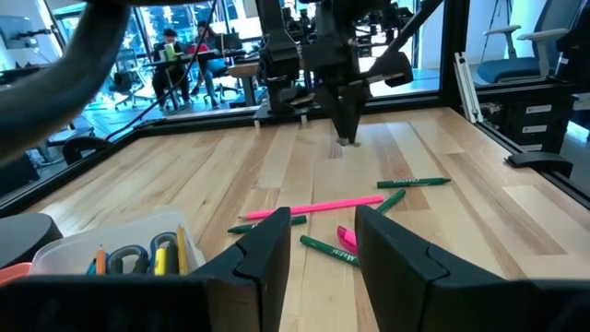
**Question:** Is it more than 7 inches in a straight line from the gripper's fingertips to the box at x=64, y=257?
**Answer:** Yep

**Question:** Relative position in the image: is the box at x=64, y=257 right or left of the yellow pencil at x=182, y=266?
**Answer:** Left

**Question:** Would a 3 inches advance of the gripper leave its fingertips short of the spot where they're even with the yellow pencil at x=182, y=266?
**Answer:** Yep

